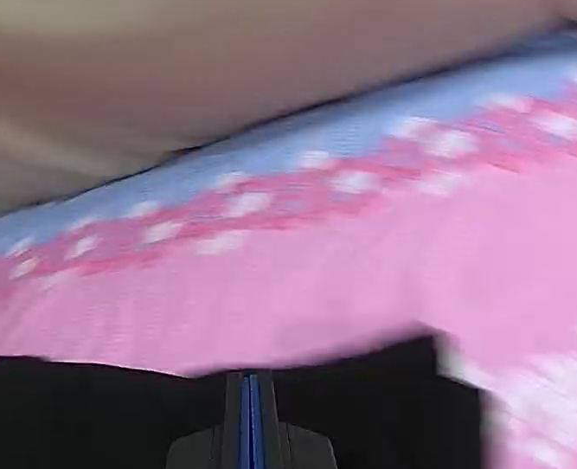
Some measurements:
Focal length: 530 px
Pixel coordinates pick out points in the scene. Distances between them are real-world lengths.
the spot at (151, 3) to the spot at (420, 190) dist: 29.1 cm.
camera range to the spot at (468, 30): 48.5 cm.
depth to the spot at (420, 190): 42.1 cm.
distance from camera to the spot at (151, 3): 44.8 cm.
